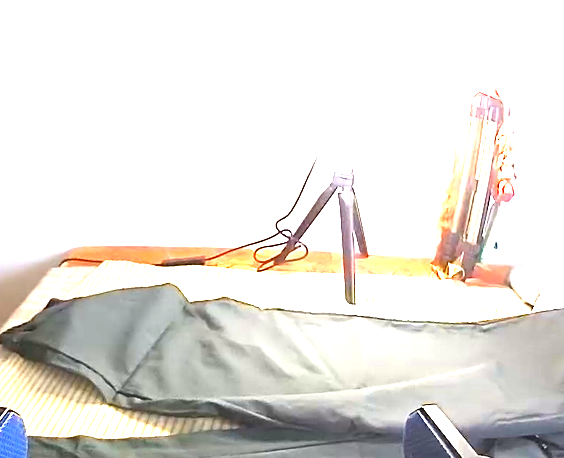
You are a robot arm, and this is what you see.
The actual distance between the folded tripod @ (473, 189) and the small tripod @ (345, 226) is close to 23.2 centimetres.
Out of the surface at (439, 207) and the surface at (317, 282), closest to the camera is the surface at (317, 282).
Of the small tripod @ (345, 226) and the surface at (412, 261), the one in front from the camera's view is the small tripod @ (345, 226).
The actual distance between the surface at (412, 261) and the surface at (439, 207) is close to 10.6 centimetres.
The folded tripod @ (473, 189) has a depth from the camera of 68.3 centimetres.
